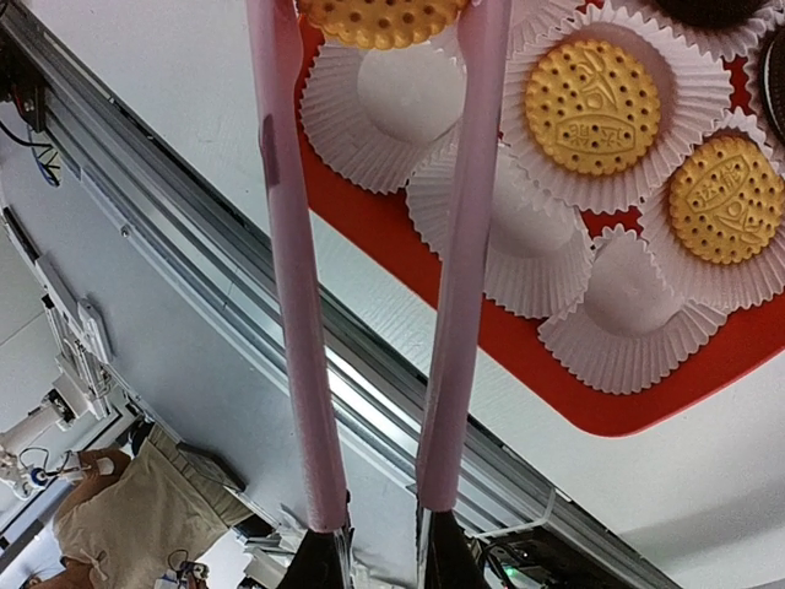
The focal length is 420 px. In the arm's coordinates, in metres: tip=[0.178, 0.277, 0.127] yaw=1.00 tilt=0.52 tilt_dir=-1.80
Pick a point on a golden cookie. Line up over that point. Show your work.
Golden cookie: at (593, 101)
Going straight down, the gripper lands at: (496, 296)
Offset right in the image ≈ 0.022 m
Offset up in the image ≈ 0.078 m
Image right, in the arm's axes = (cos(yaw), sin(yaw)) = (cos(1.00), sin(1.00)) = (0.540, 0.841)
Image up, in the arm's axes = (-sin(yaw), cos(yaw)) = (-0.841, 0.540)
Move = offset right * image right + offset up * image up = 0.022 * (0.540, 0.841) + 0.078 * (-0.841, 0.540) = (-0.054, 0.061) m
Target = tip + move = (0.178, 0.277) + (-0.054, 0.061) = (0.124, 0.338) m
Distance to move = sqrt((-0.054)^2 + 0.061^2) = 0.081 m
Already lined up (within 0.02 m)? 0.081 >= 0.02, so no
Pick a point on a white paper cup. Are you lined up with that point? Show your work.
White paper cup: at (541, 254)
Going straight down, the gripper lands at: (496, 296)
Offset right in the image ≈ 0.013 m
Offset up in the image ≈ 0.008 m
Image right, in the arm's axes = (cos(yaw), sin(yaw)) = (cos(1.00), sin(1.00)) = (0.540, 0.841)
Image up, in the arm's axes = (-sin(yaw), cos(yaw)) = (-0.841, 0.540)
Move = offset right * image right + offset up * image up = 0.013 * (0.540, 0.841) + 0.008 * (-0.841, 0.540) = (0.000, 0.015) m
Target = tip + move = (0.178, 0.277) + (0.000, 0.015) = (0.178, 0.292) m
Distance to move = sqrt(0.000^2 + 0.015^2) = 0.015 m
Lined up (within 0.02 m)? 0.015 < 0.02, so yes
